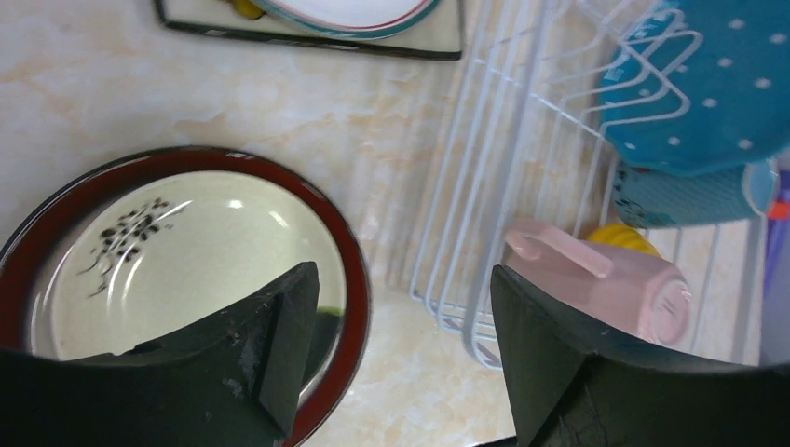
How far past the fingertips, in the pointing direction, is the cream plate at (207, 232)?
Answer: Around 0.067 meters forward.
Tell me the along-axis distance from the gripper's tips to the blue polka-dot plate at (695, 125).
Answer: 0.194 meters in the pointing direction.
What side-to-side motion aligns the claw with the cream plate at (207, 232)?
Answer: About 0.115 meters left, I think.
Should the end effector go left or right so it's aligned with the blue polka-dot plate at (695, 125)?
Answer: The answer is right.
